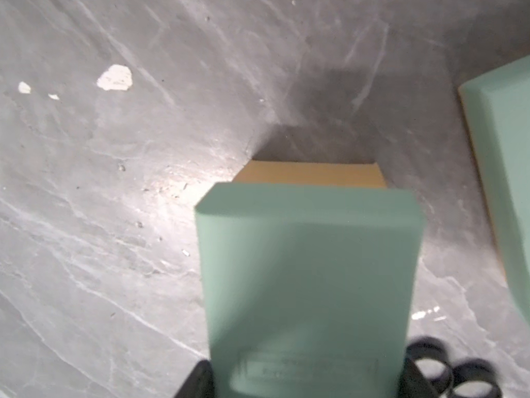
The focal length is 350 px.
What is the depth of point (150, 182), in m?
0.138
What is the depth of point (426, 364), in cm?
15.4
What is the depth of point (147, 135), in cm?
13.2
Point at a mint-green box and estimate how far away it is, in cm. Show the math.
Position in the image: (280, 288)
Edge pixels: (207, 320), (405, 340)
Apparent size = sqrt((405 - 207)^2 + (340 - 320)^2) = 199 px
Physical size ≈ 4.6 cm
Distance = focal length * physical size / apparent size = 350 * 4.6 / 199 = 8.1 cm
